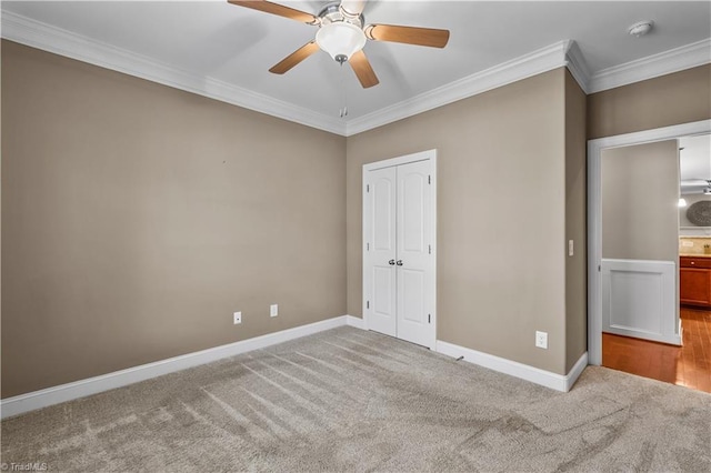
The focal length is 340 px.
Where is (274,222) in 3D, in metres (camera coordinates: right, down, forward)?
(-0.89, -0.15, 3.72)

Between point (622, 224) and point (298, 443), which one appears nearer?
point (298, 443)

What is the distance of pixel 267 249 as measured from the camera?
3656mm

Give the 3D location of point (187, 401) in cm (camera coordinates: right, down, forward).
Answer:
(-123, 121, 246)

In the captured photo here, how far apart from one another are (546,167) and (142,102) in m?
3.39

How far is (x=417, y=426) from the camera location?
2.15 meters

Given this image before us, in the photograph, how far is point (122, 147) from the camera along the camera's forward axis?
2715 mm

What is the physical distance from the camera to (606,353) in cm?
353

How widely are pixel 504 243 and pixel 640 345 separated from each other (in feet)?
7.58

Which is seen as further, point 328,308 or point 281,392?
point 328,308

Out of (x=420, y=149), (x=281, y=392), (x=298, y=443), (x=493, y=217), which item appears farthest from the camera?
(x=420, y=149)

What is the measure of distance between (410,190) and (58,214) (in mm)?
3096

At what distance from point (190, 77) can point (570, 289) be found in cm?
378

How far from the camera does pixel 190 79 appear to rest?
10.0ft

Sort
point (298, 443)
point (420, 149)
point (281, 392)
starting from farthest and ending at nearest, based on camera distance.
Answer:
point (420, 149) > point (281, 392) > point (298, 443)

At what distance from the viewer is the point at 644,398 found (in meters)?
2.50

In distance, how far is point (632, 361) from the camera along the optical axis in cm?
330

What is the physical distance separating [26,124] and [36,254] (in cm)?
90

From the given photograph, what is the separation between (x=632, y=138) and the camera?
2877mm

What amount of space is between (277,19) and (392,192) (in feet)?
7.06

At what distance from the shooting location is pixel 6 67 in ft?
7.38

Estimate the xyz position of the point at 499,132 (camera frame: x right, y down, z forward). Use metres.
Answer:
(1.29, -0.93, 3.02)

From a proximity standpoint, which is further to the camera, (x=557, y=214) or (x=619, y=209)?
(x=619, y=209)
